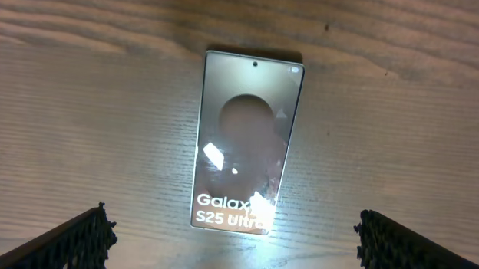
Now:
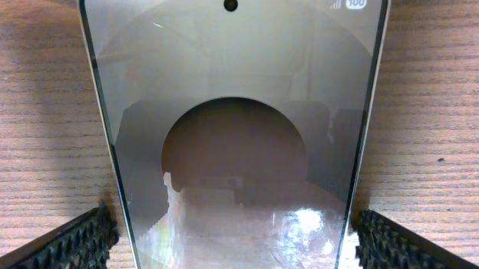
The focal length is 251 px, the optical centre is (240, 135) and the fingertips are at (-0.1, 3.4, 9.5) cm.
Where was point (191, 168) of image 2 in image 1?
[228, 120]
